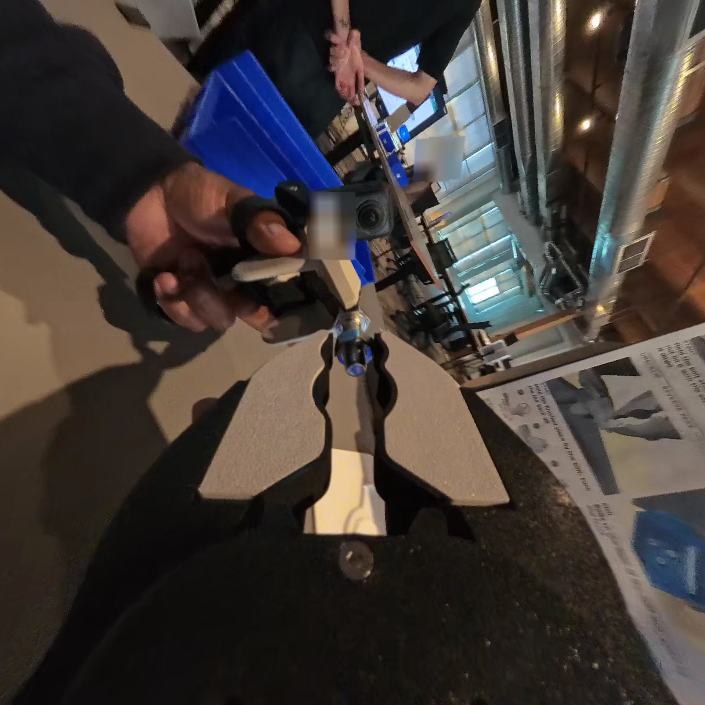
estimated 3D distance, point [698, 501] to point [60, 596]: 47.5 centimetres
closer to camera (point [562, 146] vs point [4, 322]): point [4, 322]
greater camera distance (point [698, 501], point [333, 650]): point [698, 501]
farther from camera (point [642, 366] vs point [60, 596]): point [642, 366]
